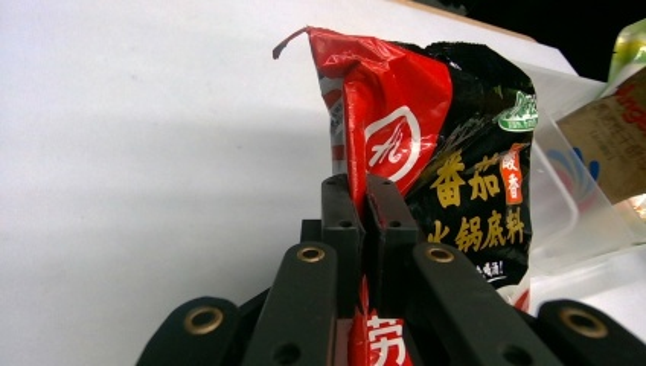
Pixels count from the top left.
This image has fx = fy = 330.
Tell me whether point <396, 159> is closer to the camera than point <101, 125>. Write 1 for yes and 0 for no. 1
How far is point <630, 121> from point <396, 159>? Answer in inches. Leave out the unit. 9.0
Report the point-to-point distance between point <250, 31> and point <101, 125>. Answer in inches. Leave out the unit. 5.9
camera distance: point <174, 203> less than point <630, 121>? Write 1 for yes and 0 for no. 1
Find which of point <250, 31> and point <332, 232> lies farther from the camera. point <250, 31>
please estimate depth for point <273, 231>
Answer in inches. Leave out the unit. 7.9
